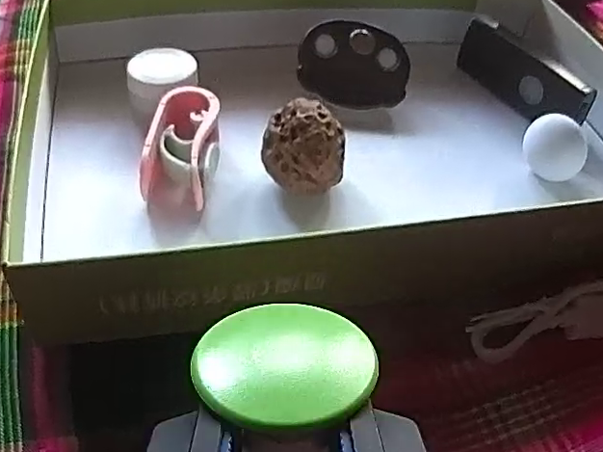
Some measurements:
Operator: If the pink clip were shoved sideways into the walnut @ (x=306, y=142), which side of the pink clip would take the hit, left or right, as the camera sees it?
Robot: Right
Operator: Dragging the pink clip to the right in the image: away from the centre or toward the centre?
Robot: Toward the centre
